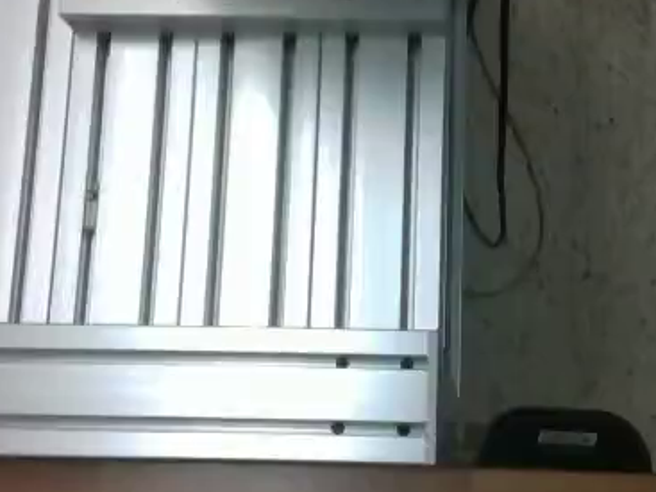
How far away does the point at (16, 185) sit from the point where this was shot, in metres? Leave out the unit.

0.534

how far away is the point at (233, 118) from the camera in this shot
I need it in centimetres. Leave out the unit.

52.8

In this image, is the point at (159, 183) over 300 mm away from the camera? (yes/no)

Yes

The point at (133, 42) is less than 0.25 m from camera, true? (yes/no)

No

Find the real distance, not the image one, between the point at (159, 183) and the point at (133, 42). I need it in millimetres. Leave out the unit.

71

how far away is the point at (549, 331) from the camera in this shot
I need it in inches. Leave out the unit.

49.0

